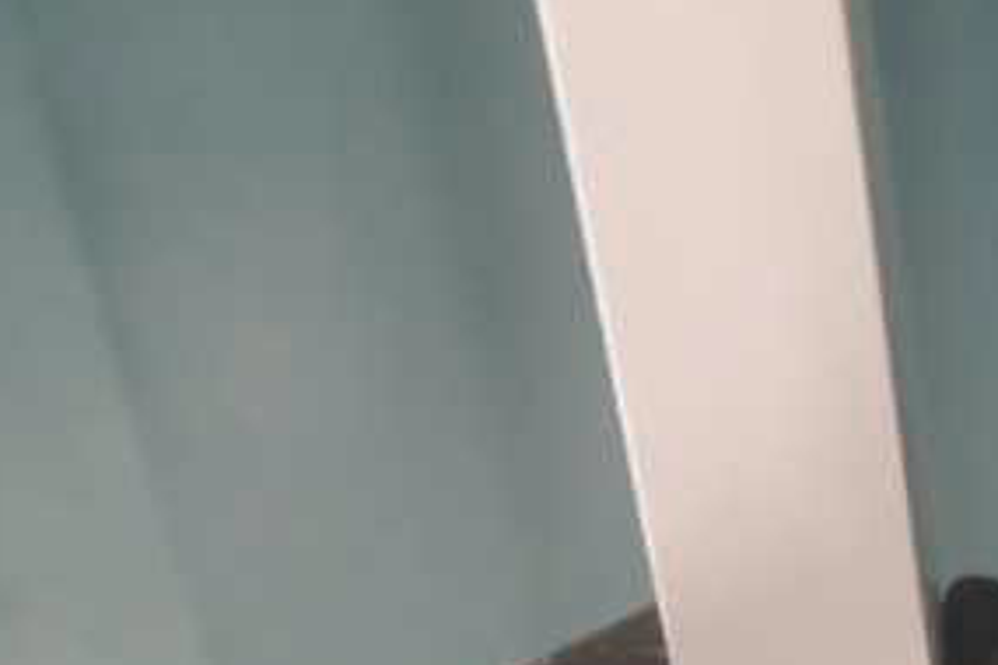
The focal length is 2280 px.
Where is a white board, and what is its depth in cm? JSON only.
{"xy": [730, 281], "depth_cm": 12.0}
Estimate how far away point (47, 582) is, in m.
0.486
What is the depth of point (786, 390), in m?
0.122
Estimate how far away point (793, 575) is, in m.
0.126
